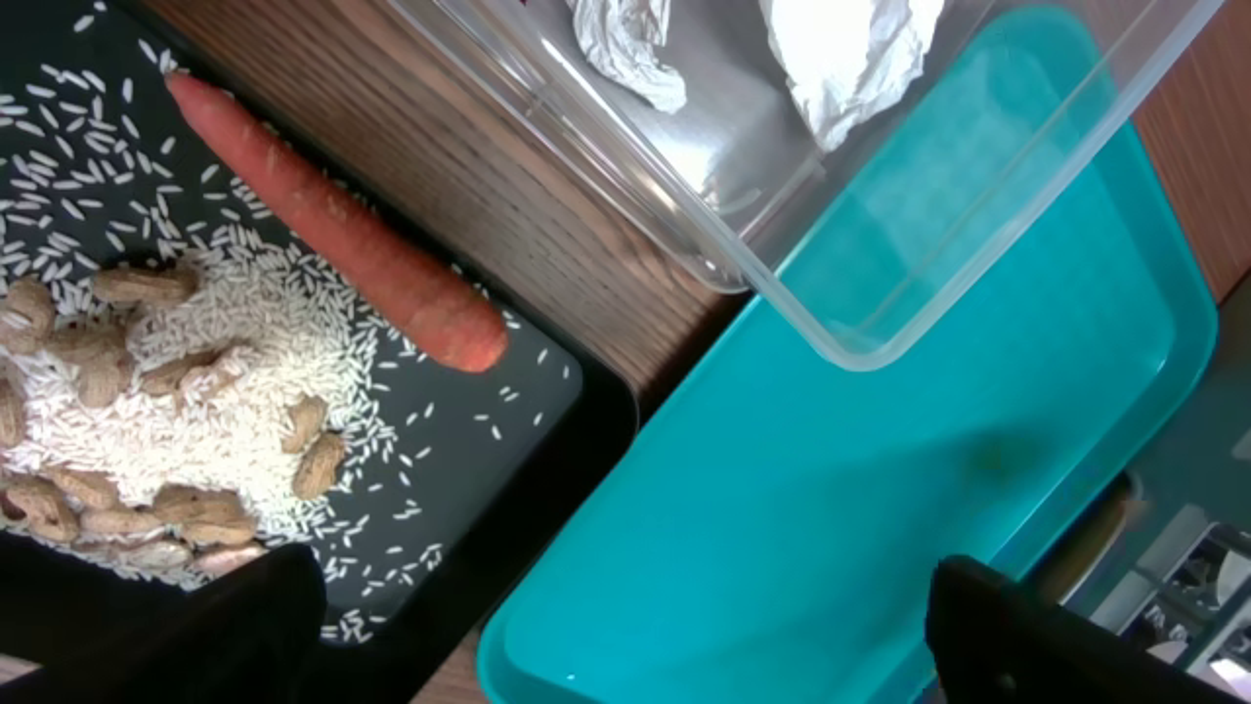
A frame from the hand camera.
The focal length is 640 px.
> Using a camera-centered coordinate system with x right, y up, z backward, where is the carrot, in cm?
[-9.4, 4.1, -20.3]
